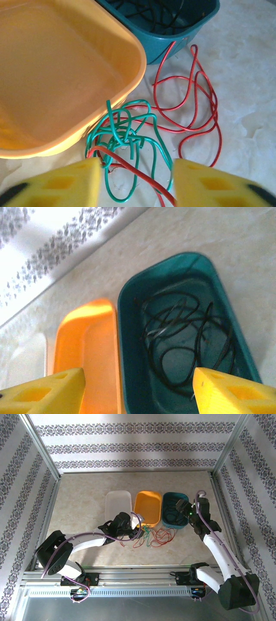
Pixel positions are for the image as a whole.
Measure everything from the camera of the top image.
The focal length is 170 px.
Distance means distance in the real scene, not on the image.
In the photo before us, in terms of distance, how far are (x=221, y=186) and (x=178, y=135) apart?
0.138 metres

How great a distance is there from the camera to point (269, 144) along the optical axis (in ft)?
0.737

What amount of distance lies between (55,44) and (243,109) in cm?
28.2

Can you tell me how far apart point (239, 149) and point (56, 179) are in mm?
220

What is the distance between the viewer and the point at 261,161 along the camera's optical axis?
0.211m

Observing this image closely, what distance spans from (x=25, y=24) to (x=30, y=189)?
0.257m

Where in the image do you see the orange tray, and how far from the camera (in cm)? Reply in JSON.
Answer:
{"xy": [64, 65], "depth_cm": 22.1}

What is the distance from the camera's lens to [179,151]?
0.197 metres

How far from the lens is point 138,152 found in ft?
0.617

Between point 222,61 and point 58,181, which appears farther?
point 222,61

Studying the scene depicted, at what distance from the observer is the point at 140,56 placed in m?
0.166

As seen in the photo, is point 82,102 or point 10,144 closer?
point 10,144

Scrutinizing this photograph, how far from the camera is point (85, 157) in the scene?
6.78 inches

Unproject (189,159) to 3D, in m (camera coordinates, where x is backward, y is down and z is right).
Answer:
(-0.198, 0.063, 0.064)

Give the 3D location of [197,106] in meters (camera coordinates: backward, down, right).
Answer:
(-0.232, 0.002, 0.086)

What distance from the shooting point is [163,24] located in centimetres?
27.7

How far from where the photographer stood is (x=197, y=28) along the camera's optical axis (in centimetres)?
20.7

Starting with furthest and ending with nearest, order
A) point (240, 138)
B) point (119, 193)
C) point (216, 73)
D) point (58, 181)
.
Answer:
point (216, 73) → point (240, 138) → point (119, 193) → point (58, 181)
